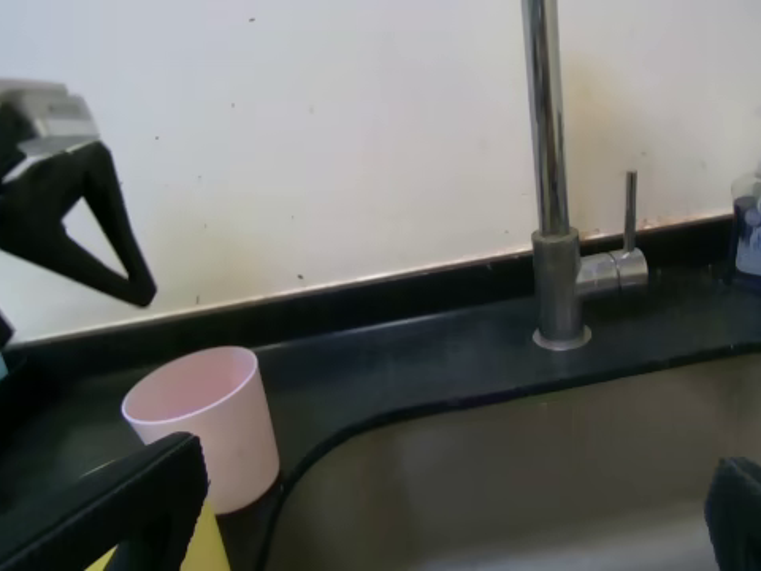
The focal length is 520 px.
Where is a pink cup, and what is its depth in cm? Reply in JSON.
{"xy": [192, 387], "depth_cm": 33.9}
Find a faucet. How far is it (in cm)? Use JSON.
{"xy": [576, 278], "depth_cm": 42.8}
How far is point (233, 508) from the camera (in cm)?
32.5
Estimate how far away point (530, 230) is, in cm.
52.4
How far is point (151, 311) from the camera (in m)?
0.52
